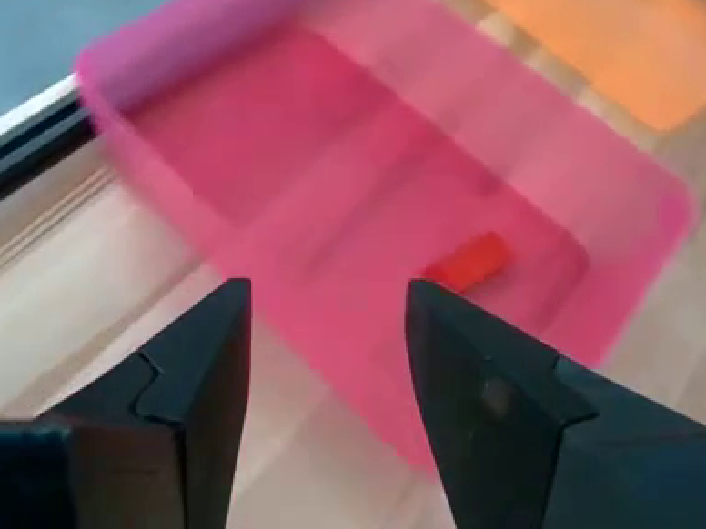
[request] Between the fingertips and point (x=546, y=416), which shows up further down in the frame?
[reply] Point (x=546, y=416)
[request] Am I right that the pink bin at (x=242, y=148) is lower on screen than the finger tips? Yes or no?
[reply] No
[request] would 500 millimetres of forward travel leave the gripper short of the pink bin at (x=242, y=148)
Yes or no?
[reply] No
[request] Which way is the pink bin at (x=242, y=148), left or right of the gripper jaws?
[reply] Left
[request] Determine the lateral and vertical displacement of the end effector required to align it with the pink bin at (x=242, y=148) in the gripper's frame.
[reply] 34 millimetres left and 27 millimetres down
